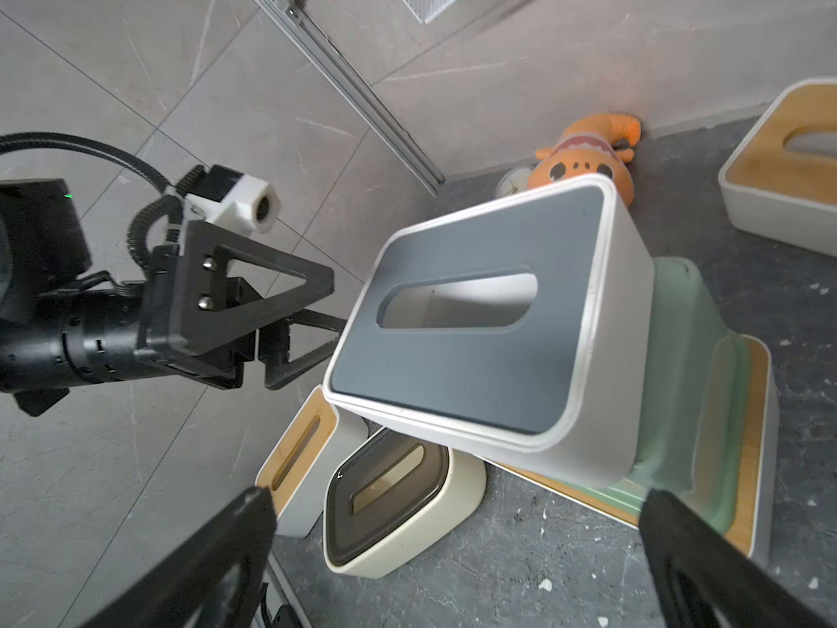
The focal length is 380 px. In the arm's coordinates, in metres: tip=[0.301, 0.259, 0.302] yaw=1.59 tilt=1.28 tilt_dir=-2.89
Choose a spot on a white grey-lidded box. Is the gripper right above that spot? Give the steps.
White grey-lidded box: pixel (488, 355)
Going straight down, the gripper lands at: (713, 609)
Gap right in the image ≈ -0.016 m
Gap up in the image ≈ 0.066 m
Image right, in the arm's axes = (cos(yaw), sin(yaw)) = (cos(1.59), sin(1.59)) = (-0.019, 1.000)
Image up, in the arm's axes = (-sin(yaw), cos(yaw)) = (-1.000, -0.019)
Move = gap right · image right + gap up · image up = -0.016 · (-0.019, 1.000) + 0.066 · (-1.000, -0.019) = (-0.066, -0.017) m
Target = tip + move = (0.301, 0.259) + (-0.066, -0.017) = (0.235, 0.242) m
Distance to move = √((-0.066)² + (-0.017)²) = 0.068 m
Lined up (within 0.02 m)? 0.068 ≥ 0.02, so no
